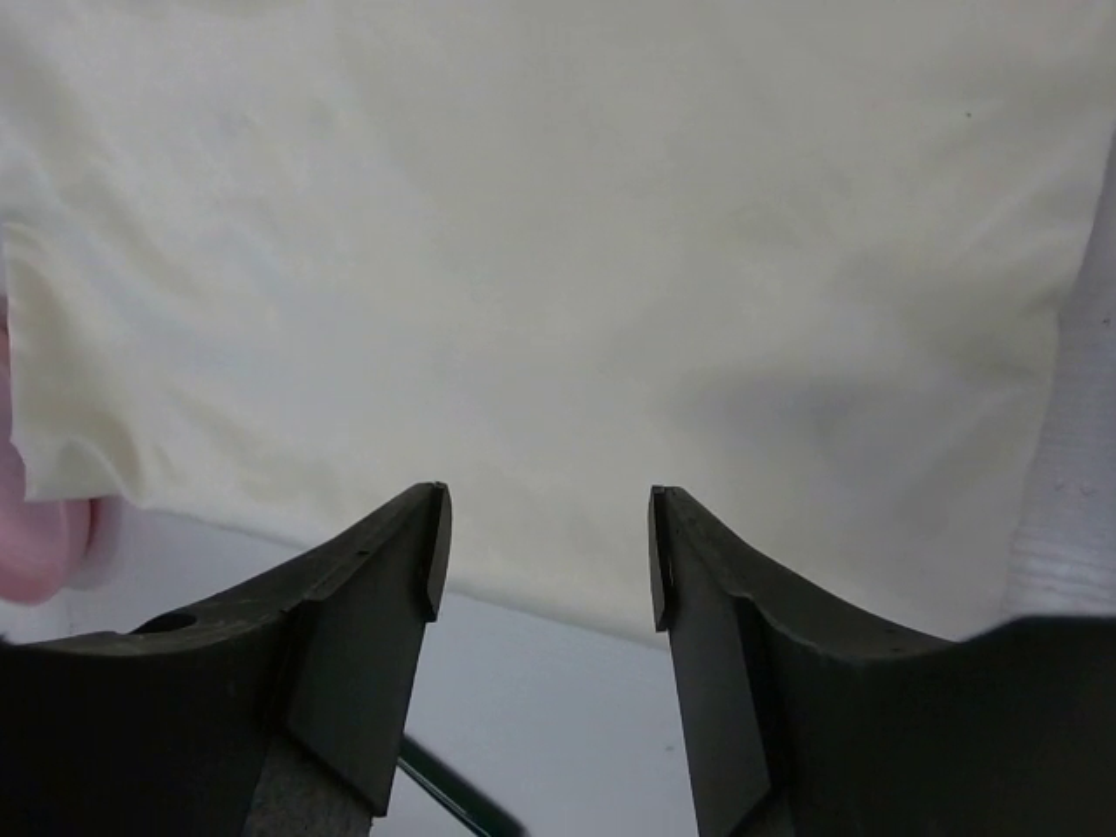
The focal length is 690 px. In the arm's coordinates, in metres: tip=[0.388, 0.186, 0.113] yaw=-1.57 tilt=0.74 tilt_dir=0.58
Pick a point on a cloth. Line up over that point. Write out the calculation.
Cloth: at (548, 257)
Where the gripper would land: (681, 404)
Error right in the picture ≈ -0.048 m
Error up in the picture ≈ 0.047 m
Picture right, in the arm's axes = (cos(yaw), sin(yaw)) = (cos(-1.57), sin(-1.57)) = (0.001, -1.000)
Picture up, in the arm's axes = (-sin(yaw), cos(yaw)) = (1.000, 0.001)
Move = error right × picture right + error up × picture up = -0.048 × (0.001, -1.000) + 0.047 × (1.000, 0.001) = (0.047, 0.048) m
Goal = tip + move = (0.388, 0.186) + (0.047, 0.048) = (0.435, 0.234) m
Distance to move = √(0.047² + 0.048²) = 0.067 m
Lined up to begin with (within 0.02 m)? 0.067 ≥ 0.02, so no
